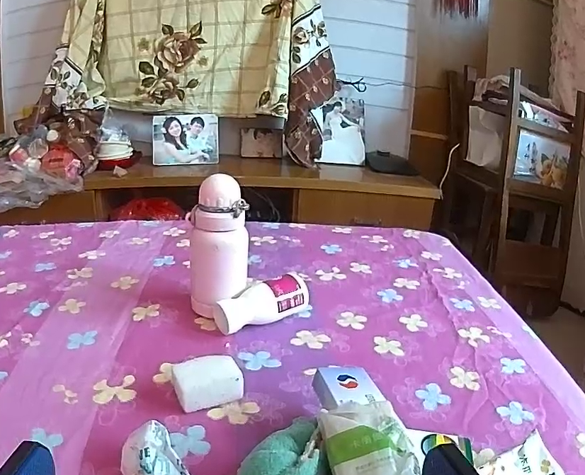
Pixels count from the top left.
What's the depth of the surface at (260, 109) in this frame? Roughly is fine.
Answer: around 5ft
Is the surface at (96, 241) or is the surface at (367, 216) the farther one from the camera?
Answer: the surface at (367, 216)
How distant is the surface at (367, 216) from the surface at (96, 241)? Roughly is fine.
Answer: around 4ft
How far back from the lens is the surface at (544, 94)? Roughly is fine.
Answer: around 6ft
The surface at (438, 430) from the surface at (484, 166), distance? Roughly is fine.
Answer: around 5ft
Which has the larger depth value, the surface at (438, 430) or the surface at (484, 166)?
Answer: the surface at (484, 166)
